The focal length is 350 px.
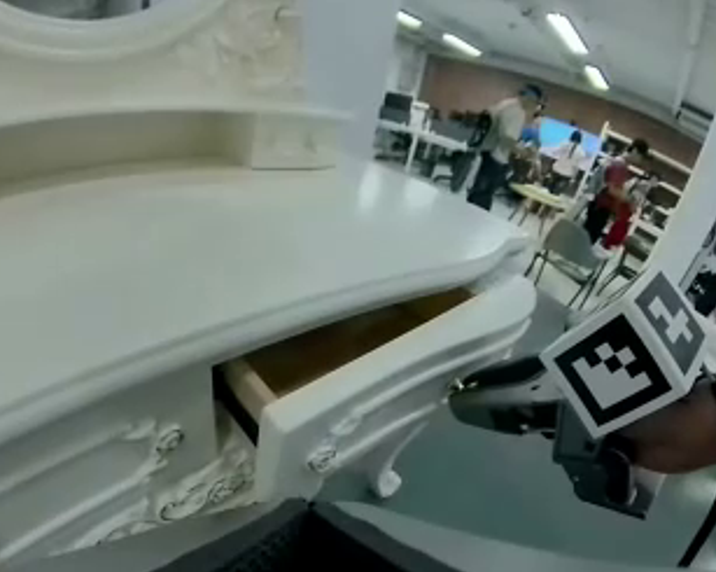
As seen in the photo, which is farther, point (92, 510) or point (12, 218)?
point (12, 218)

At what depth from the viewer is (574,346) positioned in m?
0.195

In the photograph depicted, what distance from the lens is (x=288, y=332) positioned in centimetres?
22.4

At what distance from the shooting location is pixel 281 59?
51.6 cm

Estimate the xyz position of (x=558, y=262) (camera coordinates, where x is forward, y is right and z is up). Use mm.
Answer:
(2562, 1513, 196)

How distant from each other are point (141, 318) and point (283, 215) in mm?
201

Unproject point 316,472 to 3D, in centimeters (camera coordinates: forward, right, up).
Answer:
(20.4, -2.4, -11.9)

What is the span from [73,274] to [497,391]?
1.081 feet

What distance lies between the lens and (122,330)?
6.33 inches

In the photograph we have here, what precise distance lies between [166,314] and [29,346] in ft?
0.254

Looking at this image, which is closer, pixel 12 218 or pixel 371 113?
pixel 12 218

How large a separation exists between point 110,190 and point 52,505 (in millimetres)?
319

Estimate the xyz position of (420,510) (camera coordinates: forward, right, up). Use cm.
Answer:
(87.7, 19.4, -61.9)

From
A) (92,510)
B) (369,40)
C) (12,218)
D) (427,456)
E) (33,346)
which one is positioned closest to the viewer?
(33,346)

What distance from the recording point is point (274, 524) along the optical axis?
78mm

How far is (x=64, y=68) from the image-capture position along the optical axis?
0.991 ft

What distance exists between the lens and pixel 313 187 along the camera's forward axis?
17.84 inches

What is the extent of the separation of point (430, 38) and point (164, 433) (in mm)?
6313

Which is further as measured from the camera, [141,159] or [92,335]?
[141,159]

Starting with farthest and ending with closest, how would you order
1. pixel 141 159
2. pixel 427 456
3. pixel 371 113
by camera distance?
pixel 427 456 > pixel 371 113 > pixel 141 159

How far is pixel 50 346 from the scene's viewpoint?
0.136m

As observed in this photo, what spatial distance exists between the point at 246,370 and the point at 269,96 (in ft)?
1.575

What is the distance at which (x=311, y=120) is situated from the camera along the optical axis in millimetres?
485
